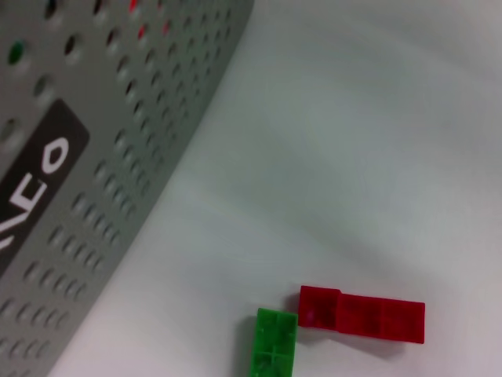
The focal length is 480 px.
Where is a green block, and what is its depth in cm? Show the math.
Pixel: (276, 326)
Edges: (254, 342), (294, 347)
Apparent span = √((294 − 254)² + (347 − 342)²) = 40 px
Actual span ≈ 1.5 cm
Depth = focal length × actual span ÷ apparent span = 480 × 1.5 ÷ 40 = 18.0 cm
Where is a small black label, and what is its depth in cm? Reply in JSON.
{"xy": [58, 141], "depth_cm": 10.3}
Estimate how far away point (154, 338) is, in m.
0.191
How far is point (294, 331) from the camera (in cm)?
18.3
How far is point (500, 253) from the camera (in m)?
0.207
